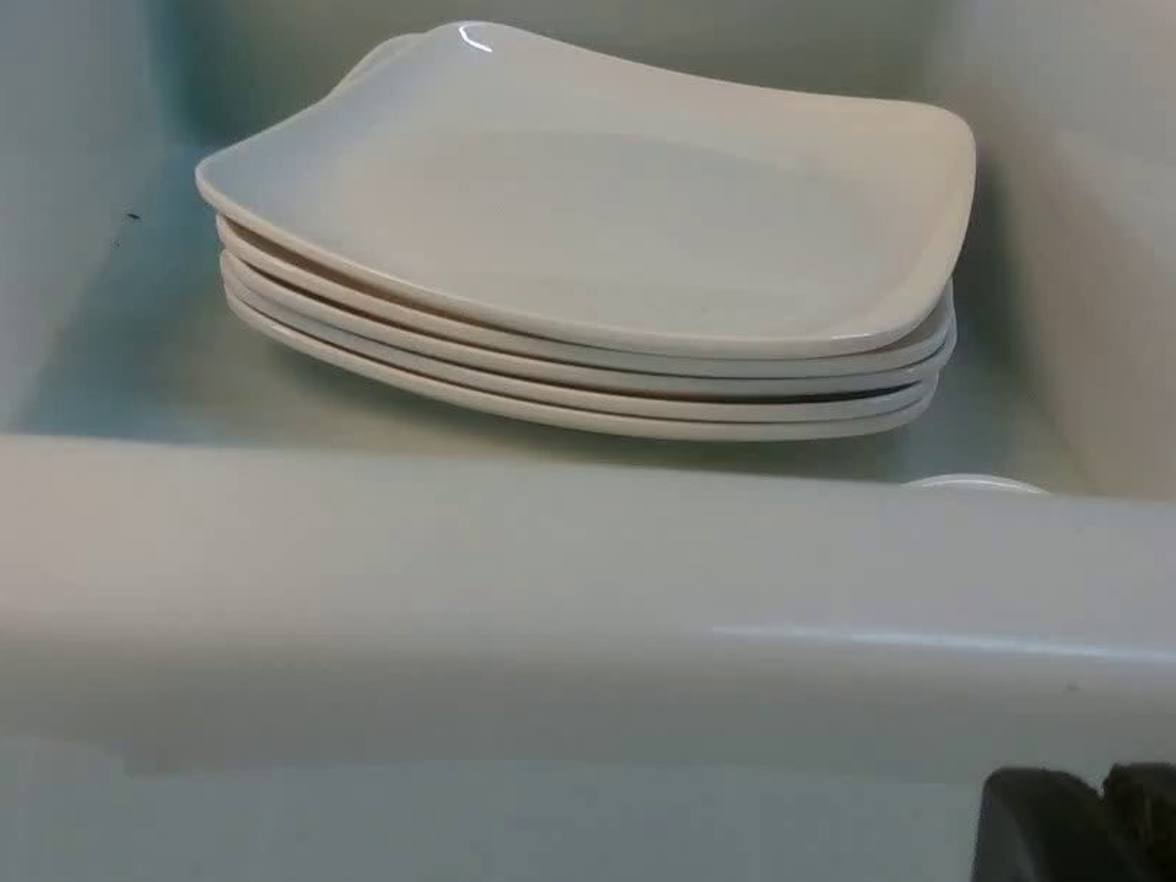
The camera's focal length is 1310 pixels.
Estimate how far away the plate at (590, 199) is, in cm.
44.4
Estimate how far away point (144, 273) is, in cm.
48.9
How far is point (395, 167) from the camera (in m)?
0.454
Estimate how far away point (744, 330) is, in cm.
37.8
